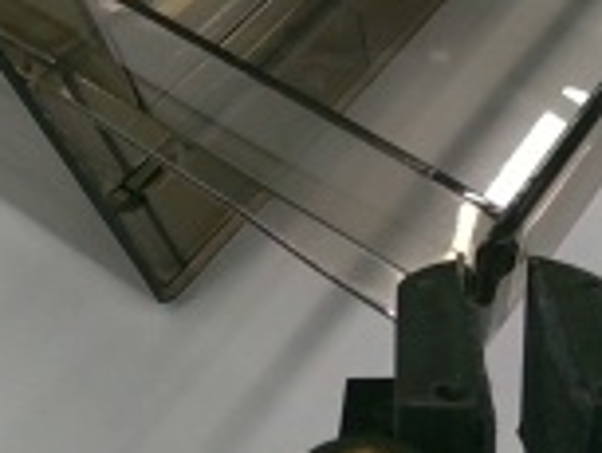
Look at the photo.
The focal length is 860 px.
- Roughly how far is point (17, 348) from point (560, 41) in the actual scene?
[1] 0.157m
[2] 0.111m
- 1
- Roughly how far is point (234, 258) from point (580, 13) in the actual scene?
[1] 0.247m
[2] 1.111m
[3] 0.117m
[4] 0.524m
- 3
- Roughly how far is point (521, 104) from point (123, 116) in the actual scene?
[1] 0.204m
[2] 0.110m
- 2
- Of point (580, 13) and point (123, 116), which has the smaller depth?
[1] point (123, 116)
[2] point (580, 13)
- 1
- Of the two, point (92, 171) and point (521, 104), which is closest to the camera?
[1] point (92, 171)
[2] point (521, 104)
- 1
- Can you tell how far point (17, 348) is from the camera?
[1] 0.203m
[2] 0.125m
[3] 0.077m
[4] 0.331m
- 1
